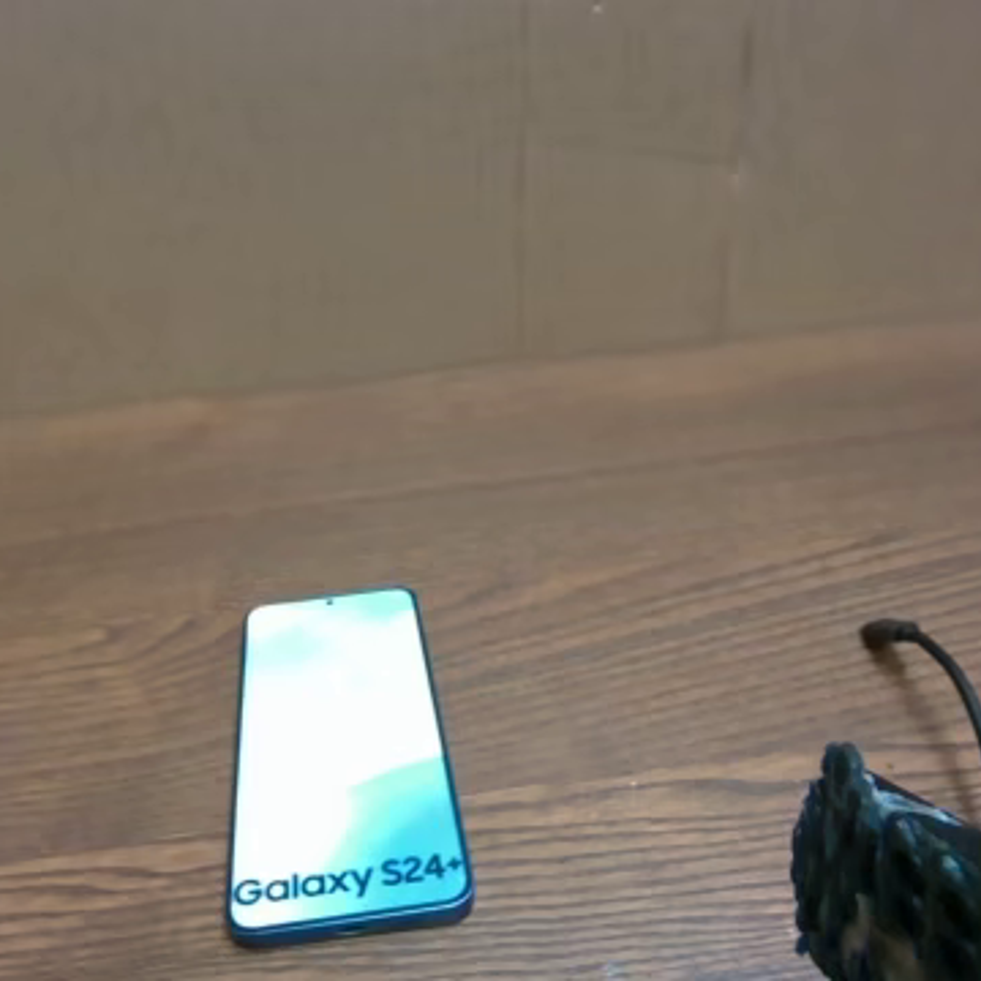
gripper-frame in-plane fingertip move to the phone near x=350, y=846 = left: 1 inch, down: 6 inches
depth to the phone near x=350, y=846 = 11 inches
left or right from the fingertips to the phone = left
